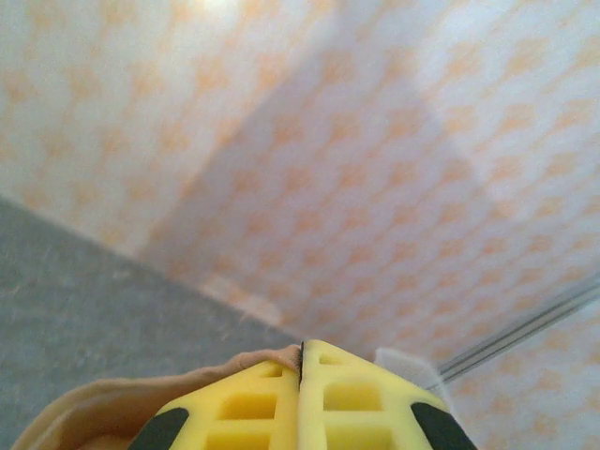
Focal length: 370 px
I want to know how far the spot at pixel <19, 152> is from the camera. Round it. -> Roughly 60 cm.
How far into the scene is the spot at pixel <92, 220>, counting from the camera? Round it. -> Roughly 69 cm.
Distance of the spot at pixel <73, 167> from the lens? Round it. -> Roughly 62 cm.
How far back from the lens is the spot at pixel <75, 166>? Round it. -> Roughly 62 cm.
